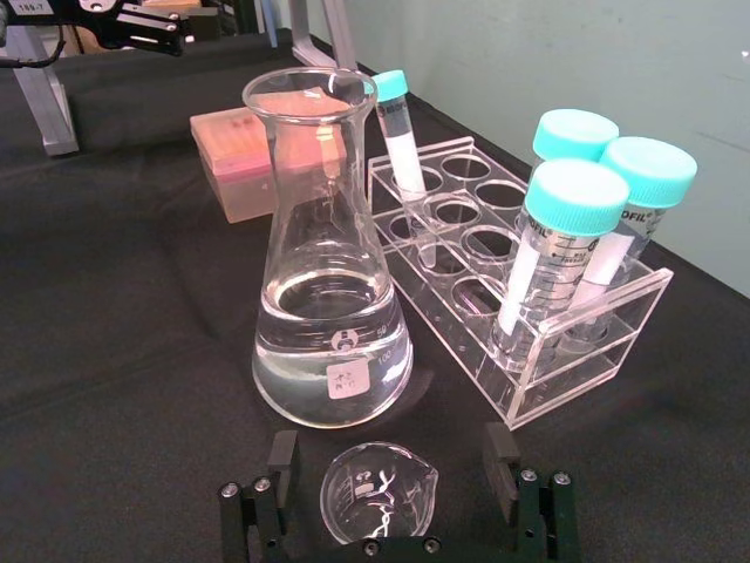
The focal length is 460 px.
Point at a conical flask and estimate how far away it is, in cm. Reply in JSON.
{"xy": [332, 354], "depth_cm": 19.9}
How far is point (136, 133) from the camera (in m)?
0.464
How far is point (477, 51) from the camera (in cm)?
80.8
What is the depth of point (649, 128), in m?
0.595
